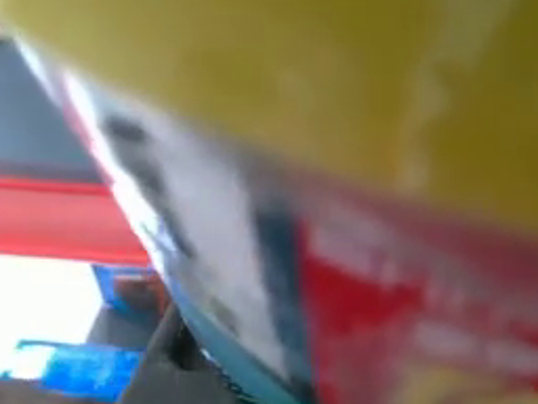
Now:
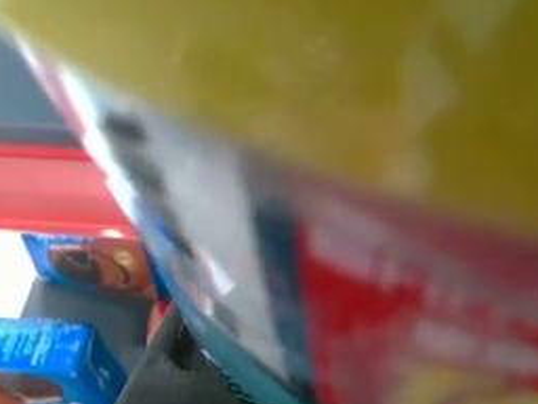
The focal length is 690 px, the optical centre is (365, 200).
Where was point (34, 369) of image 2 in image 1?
[96, 393]
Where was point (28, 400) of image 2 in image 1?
out of view
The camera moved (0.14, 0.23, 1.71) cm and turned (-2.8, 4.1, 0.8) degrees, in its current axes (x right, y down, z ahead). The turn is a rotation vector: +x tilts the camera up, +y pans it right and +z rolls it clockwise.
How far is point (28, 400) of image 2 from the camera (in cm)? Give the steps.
In image 1: out of view, so can't triangulate
Estimated depth ≈ 53.4 cm
